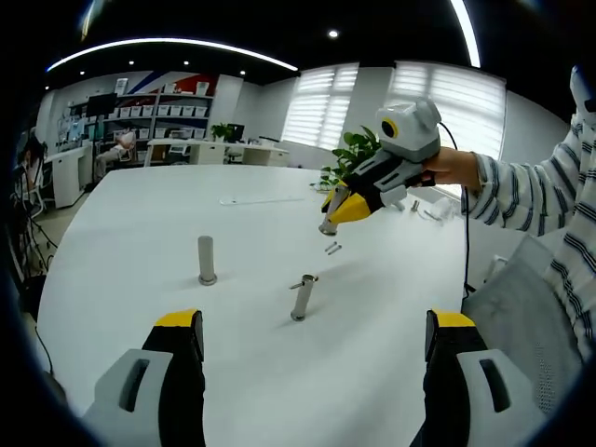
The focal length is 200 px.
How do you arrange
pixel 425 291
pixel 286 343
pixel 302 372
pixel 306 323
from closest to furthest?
pixel 302 372
pixel 286 343
pixel 306 323
pixel 425 291

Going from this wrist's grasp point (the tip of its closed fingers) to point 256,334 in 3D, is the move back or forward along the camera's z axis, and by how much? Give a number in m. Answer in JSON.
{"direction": "forward", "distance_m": 0.071}

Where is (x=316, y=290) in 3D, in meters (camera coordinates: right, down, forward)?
(0.008, 0.092, 0.281)

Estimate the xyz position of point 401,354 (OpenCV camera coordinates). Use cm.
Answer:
(11.4, 15.9, 19.1)

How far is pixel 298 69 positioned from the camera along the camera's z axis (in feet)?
11.229

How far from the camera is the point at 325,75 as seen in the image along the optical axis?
10.024 ft

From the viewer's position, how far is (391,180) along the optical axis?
0.220 m

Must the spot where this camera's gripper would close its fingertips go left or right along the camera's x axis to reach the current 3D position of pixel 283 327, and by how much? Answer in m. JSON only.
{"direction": "left", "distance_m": 0.035}

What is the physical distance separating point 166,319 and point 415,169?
269mm

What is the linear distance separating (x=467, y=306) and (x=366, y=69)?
11.581 feet

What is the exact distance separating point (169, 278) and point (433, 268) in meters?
0.553

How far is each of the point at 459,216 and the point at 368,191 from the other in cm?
232.9

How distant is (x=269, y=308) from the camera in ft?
0.742

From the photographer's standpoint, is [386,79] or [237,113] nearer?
[386,79]

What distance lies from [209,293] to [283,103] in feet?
16.108

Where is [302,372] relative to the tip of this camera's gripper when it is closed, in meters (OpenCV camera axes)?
(-0.012, 0.084, 0.040)

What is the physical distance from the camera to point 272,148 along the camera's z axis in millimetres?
3220

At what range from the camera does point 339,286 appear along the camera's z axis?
11.80 inches

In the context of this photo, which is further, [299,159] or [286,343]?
[299,159]

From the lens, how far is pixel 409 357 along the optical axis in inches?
7.34

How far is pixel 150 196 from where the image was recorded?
41.8cm

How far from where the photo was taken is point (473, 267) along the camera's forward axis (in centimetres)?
174.3

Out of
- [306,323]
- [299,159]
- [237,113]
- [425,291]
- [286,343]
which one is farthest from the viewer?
[237,113]

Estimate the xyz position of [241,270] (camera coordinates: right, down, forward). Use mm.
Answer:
(-104, 64, 278)

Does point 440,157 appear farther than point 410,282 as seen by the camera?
No

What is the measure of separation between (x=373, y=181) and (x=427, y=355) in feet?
0.733

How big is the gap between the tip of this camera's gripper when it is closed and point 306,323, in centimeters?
11.8
